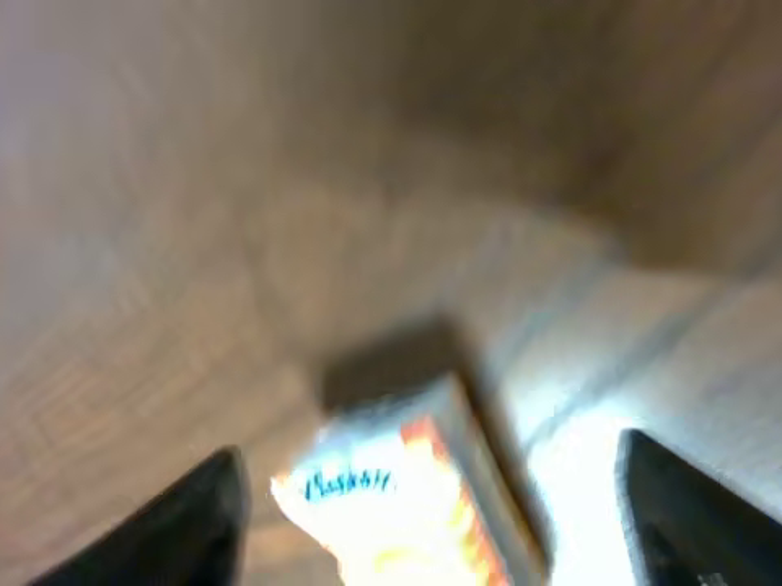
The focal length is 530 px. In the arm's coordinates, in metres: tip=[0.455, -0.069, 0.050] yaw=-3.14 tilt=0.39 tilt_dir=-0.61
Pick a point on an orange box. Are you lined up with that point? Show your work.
Orange box: pixel (390, 505)
Going straight down, the gripper lands at: (485, 372)
Error right in the picture ≈ -0.016 m
Error up in the picture ≈ -0.024 m
Picture right, in the arm's axes = (cos(yaw), sin(yaw)) = (cos(-3.14), sin(-3.14)) = (-1.000, -0.002)
Picture up, in the arm's axes = (-sin(yaw), cos(yaw)) = (0.002, -1.000)
Move = error right × picture right + error up × picture up = -0.016 × (-1.000, -0.002) + (-0.024) × (0.002, -1.000) = (0.016, 0.024) m
Target = tip + move = (0.455, -0.069) + (0.016, 0.024) = (0.471, -0.045) m
Distance to move = √(0.016² + 0.024²) = 0.029 m
Lined up (within 0.02 m)? 0.029 ≥ 0.02, so no
